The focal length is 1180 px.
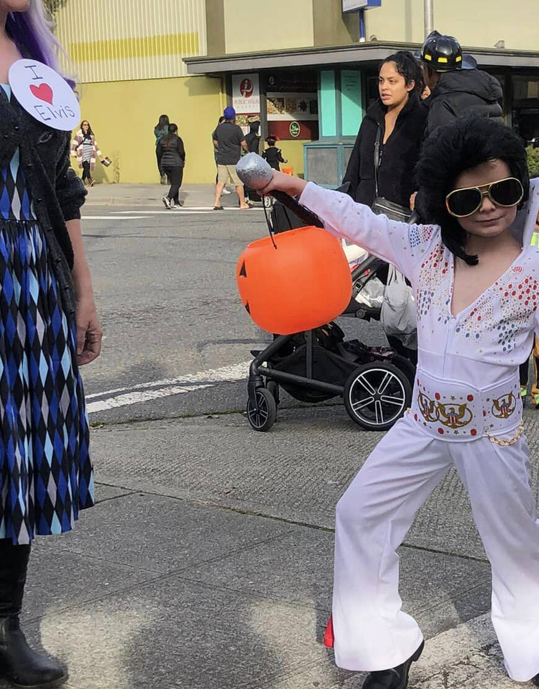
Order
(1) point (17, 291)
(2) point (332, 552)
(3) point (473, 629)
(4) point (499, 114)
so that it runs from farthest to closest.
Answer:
(4) point (499, 114)
(2) point (332, 552)
(3) point (473, 629)
(1) point (17, 291)

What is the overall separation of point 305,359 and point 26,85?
3.59 m

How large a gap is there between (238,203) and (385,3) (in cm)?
796

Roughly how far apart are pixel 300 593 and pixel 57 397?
4.10 feet

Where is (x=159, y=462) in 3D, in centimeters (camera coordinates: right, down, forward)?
(-52, 56, 560)

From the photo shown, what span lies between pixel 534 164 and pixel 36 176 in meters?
18.7

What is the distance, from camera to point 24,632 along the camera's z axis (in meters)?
3.59

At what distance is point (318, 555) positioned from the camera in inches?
166

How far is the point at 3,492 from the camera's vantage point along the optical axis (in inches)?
114

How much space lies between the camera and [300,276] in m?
4.02

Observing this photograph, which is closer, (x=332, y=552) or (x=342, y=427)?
(x=332, y=552)

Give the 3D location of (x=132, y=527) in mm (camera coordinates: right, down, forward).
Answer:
(-529, 708, 4577)

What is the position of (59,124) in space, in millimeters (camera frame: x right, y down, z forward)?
(-531, -557, 2960)

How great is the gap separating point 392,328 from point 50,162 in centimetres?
354

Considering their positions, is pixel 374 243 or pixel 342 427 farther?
pixel 342 427

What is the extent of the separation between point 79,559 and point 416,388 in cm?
164

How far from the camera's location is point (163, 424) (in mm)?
6593

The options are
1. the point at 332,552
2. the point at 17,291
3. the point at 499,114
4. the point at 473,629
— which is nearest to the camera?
the point at 17,291

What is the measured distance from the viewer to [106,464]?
5.58 metres

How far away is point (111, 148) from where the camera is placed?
3348cm

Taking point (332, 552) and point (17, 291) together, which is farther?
point (332, 552)

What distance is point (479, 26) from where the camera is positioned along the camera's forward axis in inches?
1259

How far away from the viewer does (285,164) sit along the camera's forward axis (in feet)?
97.5
